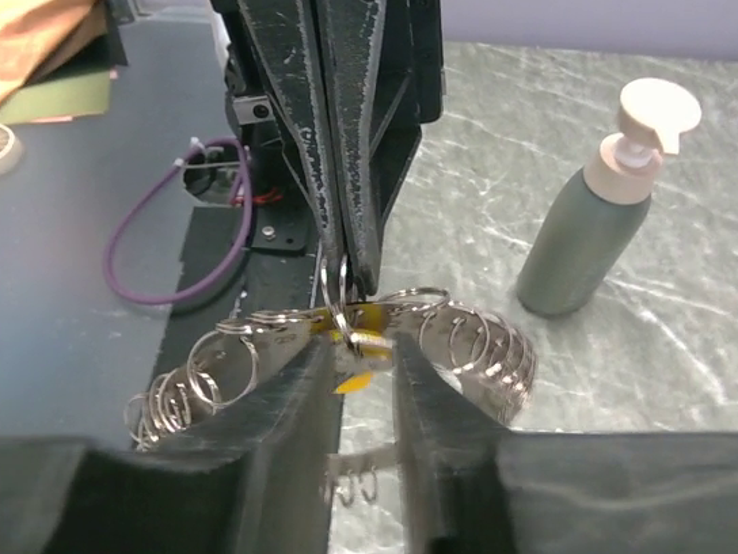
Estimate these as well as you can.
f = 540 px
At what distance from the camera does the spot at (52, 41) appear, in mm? 636 mm
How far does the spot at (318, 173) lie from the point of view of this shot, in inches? 5.6 in
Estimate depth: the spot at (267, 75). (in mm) 144 mm
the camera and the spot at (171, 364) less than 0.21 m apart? no
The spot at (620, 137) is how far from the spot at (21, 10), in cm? 66.8 cm
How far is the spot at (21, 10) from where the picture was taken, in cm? 62.0 cm
